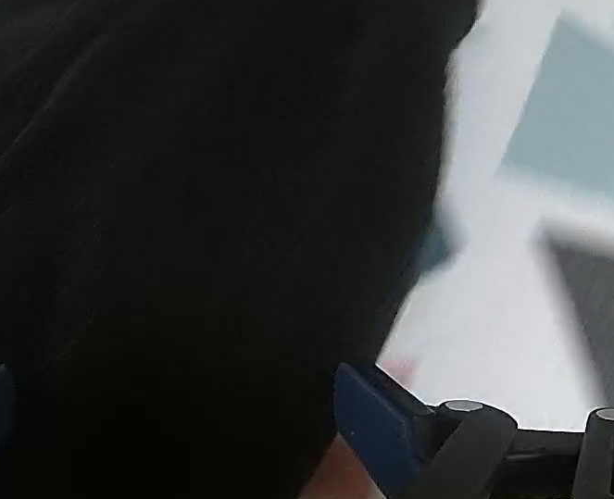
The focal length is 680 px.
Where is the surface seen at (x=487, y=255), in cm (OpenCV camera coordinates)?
(6.4, 0.3, 24.3)

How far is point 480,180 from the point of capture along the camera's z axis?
263mm

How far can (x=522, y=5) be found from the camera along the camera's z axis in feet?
1.052

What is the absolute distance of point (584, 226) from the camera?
0.241 m

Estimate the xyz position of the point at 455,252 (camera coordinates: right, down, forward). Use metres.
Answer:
(0.053, 0.001, 0.247)

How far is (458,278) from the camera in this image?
0.240m

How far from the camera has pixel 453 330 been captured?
22.8 centimetres

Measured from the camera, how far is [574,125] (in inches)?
10.60

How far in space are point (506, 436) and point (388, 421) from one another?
0.024 meters

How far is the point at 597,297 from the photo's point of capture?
0.731ft

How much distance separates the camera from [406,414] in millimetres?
107

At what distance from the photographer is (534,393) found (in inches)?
8.21

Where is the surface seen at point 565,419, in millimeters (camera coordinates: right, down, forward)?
(81, 52, 201)
